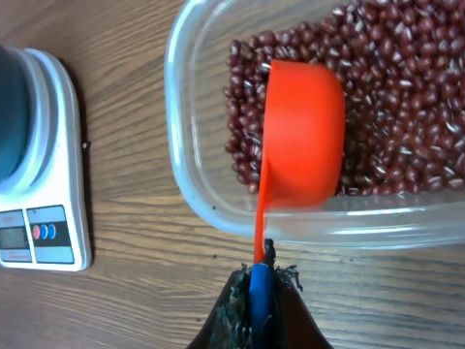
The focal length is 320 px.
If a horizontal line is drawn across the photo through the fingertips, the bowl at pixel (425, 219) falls above it.
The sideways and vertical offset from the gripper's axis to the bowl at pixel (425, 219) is 5.1cm to the right and 1.5cm up.
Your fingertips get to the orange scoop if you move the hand 1.3cm to the right, 4.7cm up and 4.2cm forward.
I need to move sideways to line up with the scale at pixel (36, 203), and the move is 22.7cm to the left.
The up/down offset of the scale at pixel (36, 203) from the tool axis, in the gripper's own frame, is 8.1cm down.
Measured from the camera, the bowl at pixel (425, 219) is 10.2cm away.
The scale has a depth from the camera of 30.2cm.
